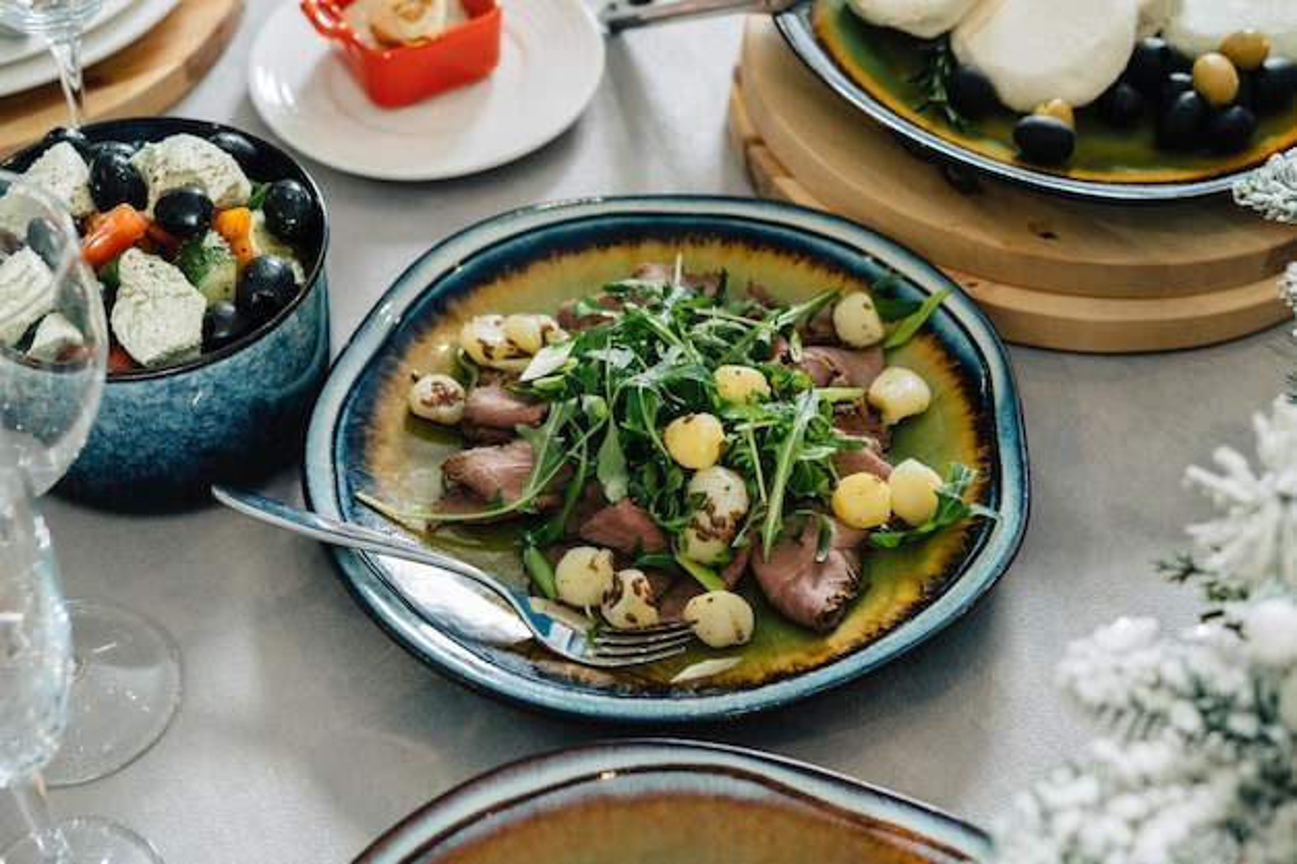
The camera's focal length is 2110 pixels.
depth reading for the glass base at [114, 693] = 76.4 cm
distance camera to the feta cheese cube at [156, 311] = 77.0 cm
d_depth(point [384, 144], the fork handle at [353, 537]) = 23.8 cm
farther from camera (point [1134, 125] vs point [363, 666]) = point [1134, 125]
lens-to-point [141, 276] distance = 77.9 cm
